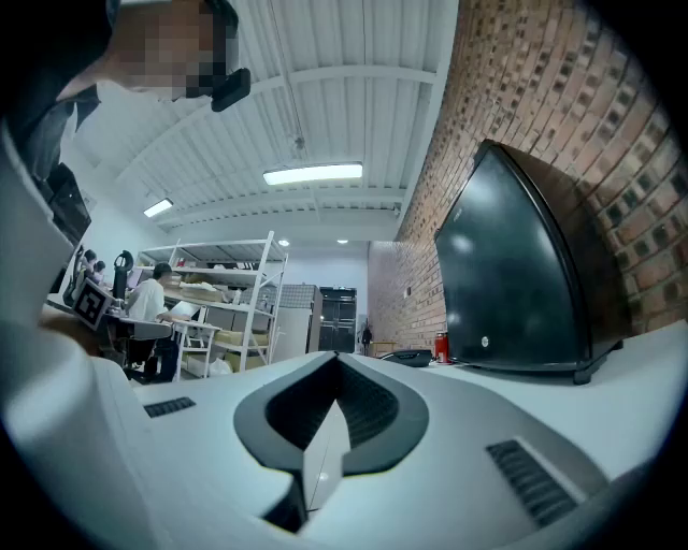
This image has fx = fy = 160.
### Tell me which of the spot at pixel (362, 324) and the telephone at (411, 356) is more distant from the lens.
The spot at pixel (362, 324).

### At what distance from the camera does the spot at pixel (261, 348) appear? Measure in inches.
~70.7 in.

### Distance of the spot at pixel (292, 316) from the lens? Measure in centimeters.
~300.1 cm.

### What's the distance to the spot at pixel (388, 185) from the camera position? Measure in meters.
~2.177 m.

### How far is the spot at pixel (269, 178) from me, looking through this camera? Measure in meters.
~1.705 m.

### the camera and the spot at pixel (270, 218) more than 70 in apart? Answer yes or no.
Yes.

